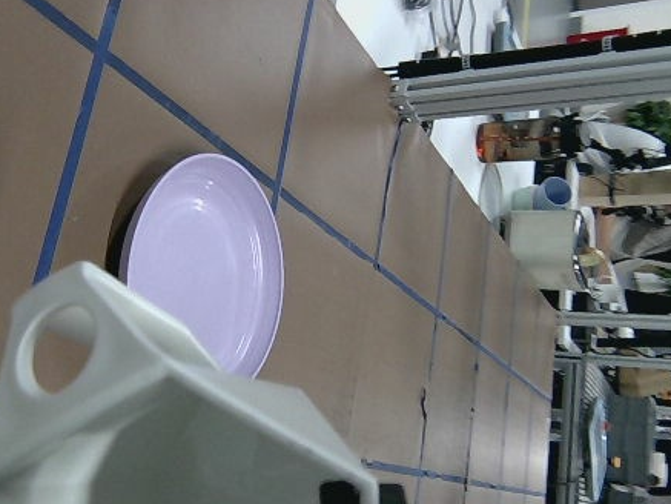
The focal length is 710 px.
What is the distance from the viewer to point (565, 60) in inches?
31.93

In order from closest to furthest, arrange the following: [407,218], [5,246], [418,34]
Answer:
1. [5,246]
2. [407,218]
3. [418,34]

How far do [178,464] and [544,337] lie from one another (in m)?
1.790

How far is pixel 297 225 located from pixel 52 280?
1.782ft

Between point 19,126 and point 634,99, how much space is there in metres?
0.656

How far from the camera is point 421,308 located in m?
1.037

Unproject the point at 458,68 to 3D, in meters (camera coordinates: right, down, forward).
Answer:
(0.151, -0.226, 0.880)

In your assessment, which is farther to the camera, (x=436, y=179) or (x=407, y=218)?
(x=436, y=179)

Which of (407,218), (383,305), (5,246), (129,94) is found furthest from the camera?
(407,218)

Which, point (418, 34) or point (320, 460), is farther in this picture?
point (418, 34)

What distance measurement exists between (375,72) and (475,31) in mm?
727

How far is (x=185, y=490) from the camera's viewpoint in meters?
0.164

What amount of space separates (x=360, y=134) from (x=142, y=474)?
0.717 meters

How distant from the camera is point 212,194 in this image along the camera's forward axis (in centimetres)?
57.6

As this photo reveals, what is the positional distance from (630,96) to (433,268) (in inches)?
15.26

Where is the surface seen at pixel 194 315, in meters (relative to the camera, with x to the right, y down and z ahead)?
(-0.113, 0.051, 0.562)

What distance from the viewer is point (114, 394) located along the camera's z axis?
14.0 cm

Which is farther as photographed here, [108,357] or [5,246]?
[5,246]

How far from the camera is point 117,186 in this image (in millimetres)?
493

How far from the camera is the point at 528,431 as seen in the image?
5.539ft

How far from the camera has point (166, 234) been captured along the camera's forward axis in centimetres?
52.9

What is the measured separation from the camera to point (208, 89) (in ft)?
1.913

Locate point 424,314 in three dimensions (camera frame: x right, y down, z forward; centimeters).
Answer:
(13.1, 9.2, 105.1)
